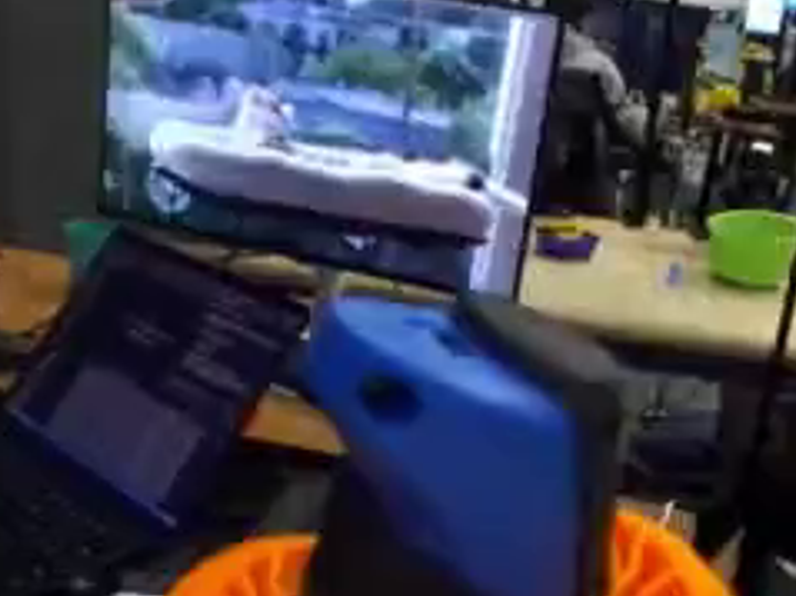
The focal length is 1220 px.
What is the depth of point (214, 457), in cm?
94.7
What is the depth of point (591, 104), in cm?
453.5
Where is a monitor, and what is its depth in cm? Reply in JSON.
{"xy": [324, 104], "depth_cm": 158.2}
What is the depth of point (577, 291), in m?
2.38
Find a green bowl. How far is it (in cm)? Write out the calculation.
Pixel: (747, 231)
Endpoints: (711, 249), (794, 249)
Apparent size = 794 − 711 = 83 px
Physical size ≈ 17.2 cm
Distance = focal length × physical size ÷ apparent size = 1220 × 17.2 ÷ 83 = 252.8 cm
